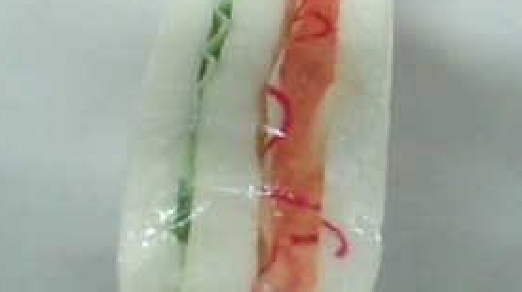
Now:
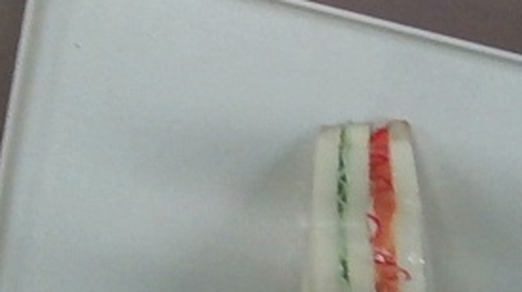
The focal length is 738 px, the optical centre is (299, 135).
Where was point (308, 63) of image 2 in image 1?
out of view
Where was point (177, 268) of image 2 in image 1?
[83, 203]
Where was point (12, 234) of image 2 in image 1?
out of view
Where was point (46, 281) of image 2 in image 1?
out of view
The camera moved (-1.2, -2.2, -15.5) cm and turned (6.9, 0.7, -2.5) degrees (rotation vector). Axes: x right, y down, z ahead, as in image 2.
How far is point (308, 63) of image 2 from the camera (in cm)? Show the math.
In image 1: out of view, so can't triangulate
Estimated depth ≈ 38.1 cm
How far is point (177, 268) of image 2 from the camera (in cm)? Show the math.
In image 1: (83, 203)
Lens distortion: small
Without the rotation = (83, 203) rotated by (-6.9, -0.7, 2.5) degrees = (64, 284)
Disparity in x = 64 - 177 = -113 px
Pixels from centre = 64 - 299 = -235 px
Depth = (focal length · move right - pixels from centre · move ahead) / disparity = (738 · (-1.2) - (-235) · (-15.5)) / (-113) = (-885.6 - 3642.5) / (-113) = -4528.1 / (-113) = 40.1 cm
